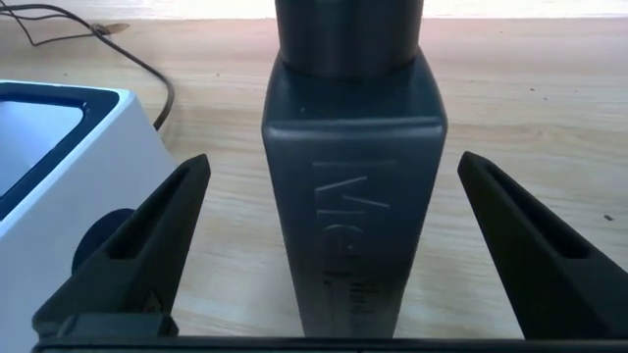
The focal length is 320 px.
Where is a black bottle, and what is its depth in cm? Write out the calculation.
Location: (354, 126)
Edge pixels: (270, 168), (437, 168)
Apparent size = 437 - 270 = 167 px
Physical size ≈ 3.1 cm
Depth = focal length · physical size / apparent size = 320 · 3.1 / 167 = 5.9 cm
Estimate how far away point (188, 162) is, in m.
0.108
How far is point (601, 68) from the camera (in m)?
0.251
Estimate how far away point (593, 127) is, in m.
0.202
